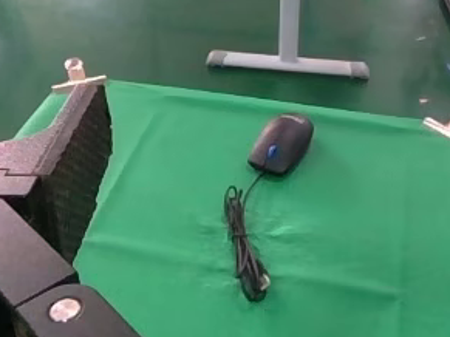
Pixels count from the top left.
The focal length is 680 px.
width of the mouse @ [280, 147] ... 56 mm
